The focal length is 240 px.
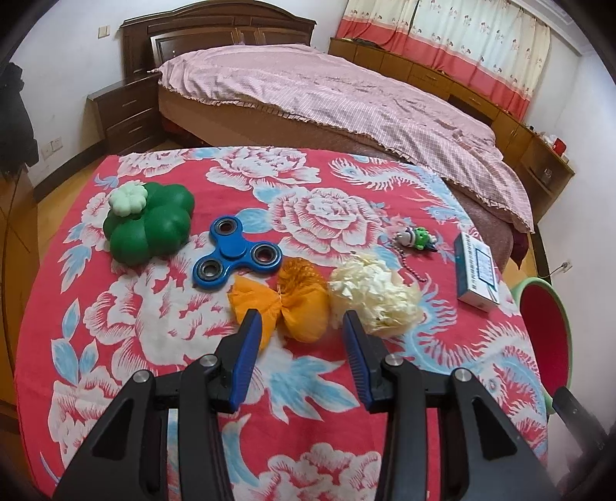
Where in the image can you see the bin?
[543,332]

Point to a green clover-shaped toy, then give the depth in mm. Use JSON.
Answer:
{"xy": [150, 227], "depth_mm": 162}

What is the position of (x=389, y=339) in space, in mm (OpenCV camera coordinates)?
(64, 64, 165)

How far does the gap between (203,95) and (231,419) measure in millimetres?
1162

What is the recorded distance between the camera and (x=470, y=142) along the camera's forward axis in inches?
26.86

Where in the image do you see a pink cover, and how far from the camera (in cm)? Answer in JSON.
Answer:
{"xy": [327, 96], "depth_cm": 69.6}

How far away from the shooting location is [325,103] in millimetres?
678

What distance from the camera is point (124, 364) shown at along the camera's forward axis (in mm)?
118

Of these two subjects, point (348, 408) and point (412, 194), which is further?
point (412, 194)

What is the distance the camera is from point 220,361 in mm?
77

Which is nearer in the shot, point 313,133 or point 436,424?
point 436,424

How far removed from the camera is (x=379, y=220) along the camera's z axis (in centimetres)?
24.7

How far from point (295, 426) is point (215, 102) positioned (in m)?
1.084

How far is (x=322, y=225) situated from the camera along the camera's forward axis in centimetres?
22.6

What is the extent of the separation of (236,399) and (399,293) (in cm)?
11.4

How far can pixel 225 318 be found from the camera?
0.513 ft

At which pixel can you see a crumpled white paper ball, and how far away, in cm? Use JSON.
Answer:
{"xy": [375, 297], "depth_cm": 13.9}

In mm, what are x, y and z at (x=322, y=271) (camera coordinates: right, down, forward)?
(14, 13, 194)

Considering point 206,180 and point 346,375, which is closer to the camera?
point 346,375

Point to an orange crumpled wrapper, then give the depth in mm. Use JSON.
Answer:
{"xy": [297, 308], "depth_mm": 148}

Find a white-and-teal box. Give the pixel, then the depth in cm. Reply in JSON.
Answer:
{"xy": [477, 270], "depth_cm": 20.0}

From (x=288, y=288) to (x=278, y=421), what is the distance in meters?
0.090

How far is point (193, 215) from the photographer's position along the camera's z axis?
0.208 m
